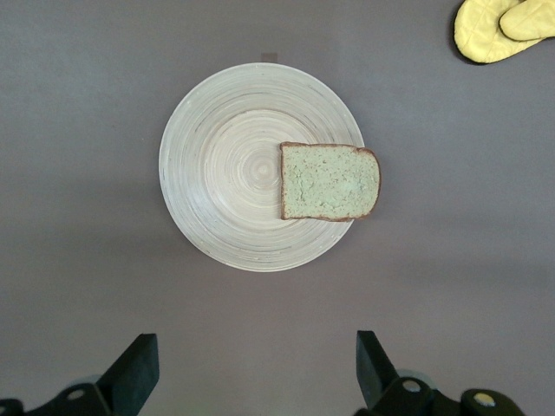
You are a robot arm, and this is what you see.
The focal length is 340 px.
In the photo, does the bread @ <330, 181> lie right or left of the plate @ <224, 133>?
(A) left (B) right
(B)
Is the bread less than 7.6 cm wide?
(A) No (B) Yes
(A)
